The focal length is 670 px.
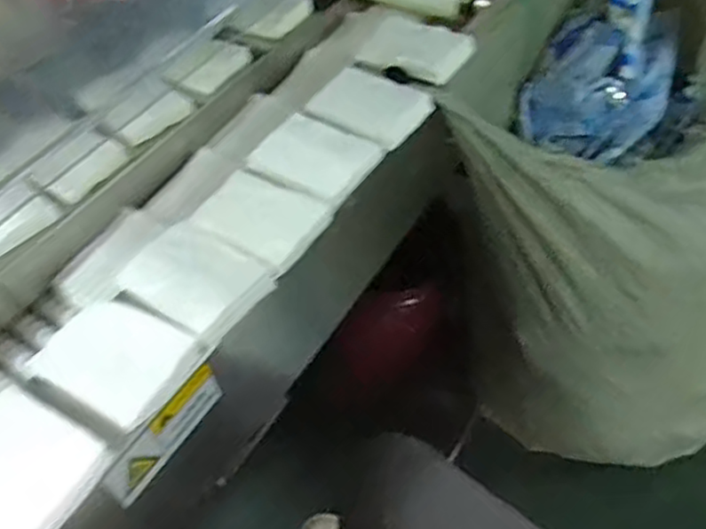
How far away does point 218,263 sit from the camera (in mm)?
507

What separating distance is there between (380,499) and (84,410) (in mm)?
343

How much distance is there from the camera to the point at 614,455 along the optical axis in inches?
45.73

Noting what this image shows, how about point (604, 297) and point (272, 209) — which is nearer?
point (272, 209)

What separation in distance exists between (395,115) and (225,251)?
21.3 cm

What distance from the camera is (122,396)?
449 mm

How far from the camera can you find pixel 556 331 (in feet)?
2.906

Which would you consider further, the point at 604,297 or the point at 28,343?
the point at 604,297

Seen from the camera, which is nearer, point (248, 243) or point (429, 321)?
point (248, 243)

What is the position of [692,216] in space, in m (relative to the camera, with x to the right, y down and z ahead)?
(0.388, -0.055, 0.774)

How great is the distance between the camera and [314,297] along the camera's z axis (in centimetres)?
87.2

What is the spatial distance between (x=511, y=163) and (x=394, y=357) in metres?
0.697

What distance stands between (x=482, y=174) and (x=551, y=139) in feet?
0.879

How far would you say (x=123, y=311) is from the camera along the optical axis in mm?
486

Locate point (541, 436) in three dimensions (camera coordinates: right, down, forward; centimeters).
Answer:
(33.1, 30.3, 118.4)

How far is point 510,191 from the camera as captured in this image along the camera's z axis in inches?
28.43

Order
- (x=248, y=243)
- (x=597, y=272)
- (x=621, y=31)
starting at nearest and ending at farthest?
(x=248, y=243)
(x=597, y=272)
(x=621, y=31)

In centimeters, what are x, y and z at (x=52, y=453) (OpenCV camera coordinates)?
(-19.3, 12.1, 42.3)

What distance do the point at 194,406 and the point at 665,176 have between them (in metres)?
0.627

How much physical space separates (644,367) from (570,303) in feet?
0.586

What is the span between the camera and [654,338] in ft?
2.870

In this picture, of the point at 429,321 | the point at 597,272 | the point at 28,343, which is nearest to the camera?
the point at 28,343

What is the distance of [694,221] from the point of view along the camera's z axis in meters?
0.778
